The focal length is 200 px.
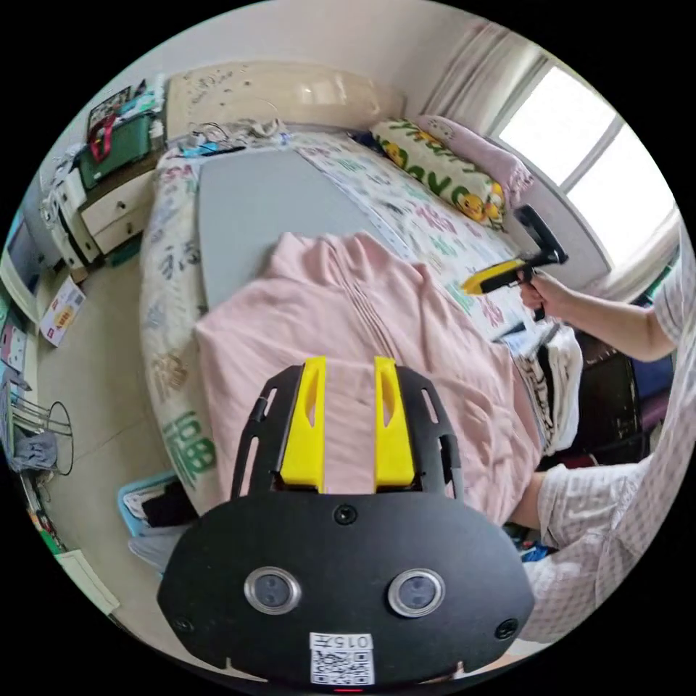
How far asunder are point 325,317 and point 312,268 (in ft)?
0.395

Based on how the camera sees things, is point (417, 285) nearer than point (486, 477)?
No

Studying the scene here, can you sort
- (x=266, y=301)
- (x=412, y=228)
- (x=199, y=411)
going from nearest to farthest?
(x=199, y=411), (x=266, y=301), (x=412, y=228)

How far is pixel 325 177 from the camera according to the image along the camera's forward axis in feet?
2.114

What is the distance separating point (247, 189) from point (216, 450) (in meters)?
0.756

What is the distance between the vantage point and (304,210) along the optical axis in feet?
1.669

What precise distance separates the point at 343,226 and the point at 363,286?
246 mm

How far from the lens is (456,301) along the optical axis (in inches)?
21.48

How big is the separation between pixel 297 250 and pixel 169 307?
30.6 cm

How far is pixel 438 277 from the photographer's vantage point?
0.562 m

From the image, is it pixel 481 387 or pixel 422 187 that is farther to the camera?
pixel 422 187

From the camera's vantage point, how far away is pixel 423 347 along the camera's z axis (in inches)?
16.00

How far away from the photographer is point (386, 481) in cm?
6.0

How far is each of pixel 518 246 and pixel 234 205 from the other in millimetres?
1908

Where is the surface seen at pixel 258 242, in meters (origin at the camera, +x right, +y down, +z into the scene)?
(-0.218, -0.269, 0.415)

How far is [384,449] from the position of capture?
70 mm

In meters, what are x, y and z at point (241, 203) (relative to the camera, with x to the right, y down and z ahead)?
(-0.328, -0.458, 0.460)

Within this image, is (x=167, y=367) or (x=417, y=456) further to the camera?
(x=167, y=367)

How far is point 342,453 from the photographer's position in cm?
28.1

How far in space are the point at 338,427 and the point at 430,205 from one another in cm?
110.0

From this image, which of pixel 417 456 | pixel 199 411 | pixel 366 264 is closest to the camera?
pixel 417 456

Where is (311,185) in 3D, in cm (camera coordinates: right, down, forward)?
(-14.1, -61.9, 58.5)

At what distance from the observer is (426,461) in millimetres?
65
